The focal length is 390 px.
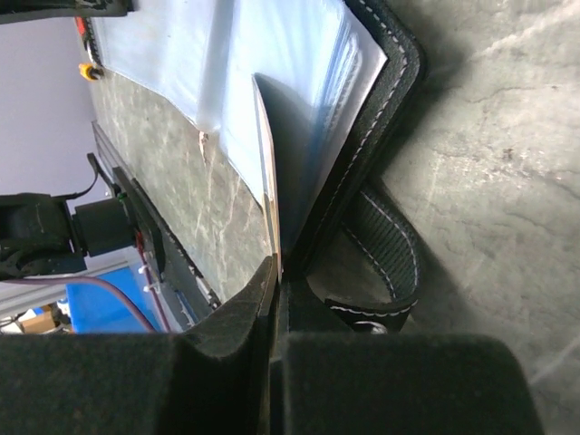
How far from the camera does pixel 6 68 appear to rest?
0.583 meters

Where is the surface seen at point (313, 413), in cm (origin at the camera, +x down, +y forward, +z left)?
(1.5, 2.9, -0.2)

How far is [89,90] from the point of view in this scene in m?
0.659

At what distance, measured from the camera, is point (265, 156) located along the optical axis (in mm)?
126

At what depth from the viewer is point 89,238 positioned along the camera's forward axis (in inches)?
17.34

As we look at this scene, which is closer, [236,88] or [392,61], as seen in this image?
[392,61]

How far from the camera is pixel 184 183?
282 mm

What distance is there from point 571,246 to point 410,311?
4.1 cm

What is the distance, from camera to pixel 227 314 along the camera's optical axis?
9.0cm

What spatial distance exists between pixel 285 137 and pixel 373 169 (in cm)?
3.1

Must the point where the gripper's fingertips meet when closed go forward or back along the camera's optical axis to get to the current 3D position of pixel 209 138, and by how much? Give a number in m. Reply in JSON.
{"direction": "forward", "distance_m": 0.063}

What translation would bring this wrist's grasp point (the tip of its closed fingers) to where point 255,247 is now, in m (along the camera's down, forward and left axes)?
(-0.003, 0.049, 0.015)

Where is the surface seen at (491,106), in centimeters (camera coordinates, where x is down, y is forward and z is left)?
(-2.1, 7.4, -3.9)

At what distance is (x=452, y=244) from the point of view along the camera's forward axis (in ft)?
0.299

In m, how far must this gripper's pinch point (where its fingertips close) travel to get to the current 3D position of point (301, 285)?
0.039

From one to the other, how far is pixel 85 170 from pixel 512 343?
0.766m

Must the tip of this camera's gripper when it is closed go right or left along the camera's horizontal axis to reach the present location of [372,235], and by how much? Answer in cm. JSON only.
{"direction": "right", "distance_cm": 2.5}

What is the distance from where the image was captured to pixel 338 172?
10.5cm

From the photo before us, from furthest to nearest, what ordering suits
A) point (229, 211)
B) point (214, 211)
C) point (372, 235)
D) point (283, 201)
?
point (214, 211) > point (229, 211) > point (283, 201) > point (372, 235)

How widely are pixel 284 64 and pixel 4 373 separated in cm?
10.4

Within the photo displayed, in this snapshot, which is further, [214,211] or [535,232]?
[214,211]

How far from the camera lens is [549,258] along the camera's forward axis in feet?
0.237

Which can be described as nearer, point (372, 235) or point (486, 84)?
point (486, 84)

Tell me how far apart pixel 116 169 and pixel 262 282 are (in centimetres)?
49.2

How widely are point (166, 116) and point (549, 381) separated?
0.263 m

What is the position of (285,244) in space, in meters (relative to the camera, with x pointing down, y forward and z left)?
(0.009, 0.135, 0.001)

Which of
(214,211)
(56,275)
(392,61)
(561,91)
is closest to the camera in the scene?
(561,91)
